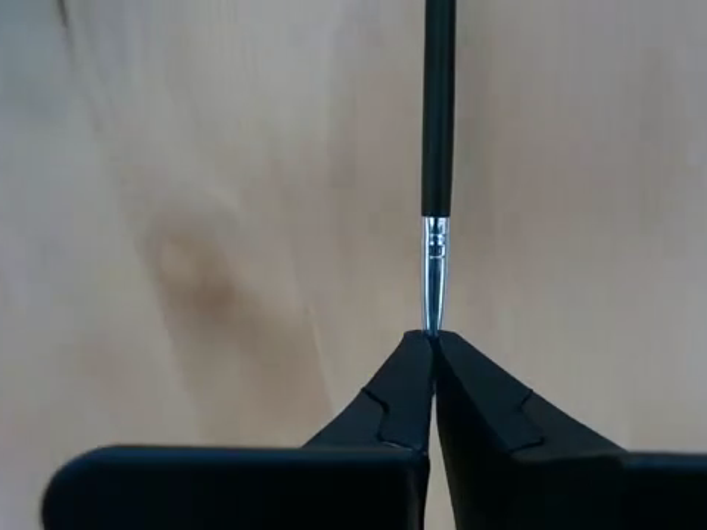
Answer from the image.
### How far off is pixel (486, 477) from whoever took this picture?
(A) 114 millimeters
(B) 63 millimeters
(B) 63 millimeters

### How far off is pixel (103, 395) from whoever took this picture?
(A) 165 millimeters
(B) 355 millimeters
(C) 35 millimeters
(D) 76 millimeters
(A) 165 millimeters

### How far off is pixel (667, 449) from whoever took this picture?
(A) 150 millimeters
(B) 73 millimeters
(A) 150 millimeters

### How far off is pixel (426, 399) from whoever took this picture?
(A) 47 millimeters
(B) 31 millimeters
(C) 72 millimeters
(C) 72 millimeters

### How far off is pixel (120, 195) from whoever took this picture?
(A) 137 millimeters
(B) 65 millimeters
(A) 137 millimeters

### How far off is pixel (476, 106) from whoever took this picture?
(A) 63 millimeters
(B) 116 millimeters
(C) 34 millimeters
(B) 116 millimeters

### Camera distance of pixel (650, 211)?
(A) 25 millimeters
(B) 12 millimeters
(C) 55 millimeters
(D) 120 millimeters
(D) 120 millimeters

